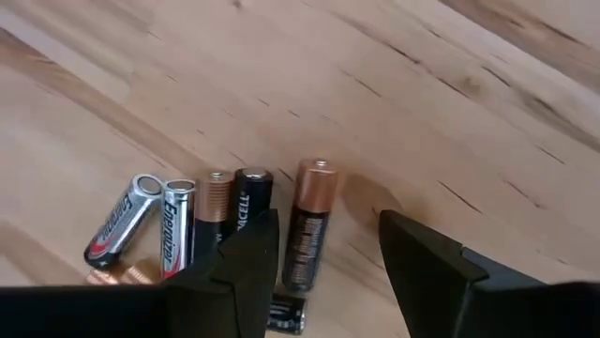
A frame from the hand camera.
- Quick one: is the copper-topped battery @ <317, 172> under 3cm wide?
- Yes
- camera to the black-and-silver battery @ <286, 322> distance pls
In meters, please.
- About 0.120m
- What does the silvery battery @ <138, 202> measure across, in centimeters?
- About 1.3cm
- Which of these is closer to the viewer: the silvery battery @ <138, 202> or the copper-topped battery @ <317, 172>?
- The copper-topped battery
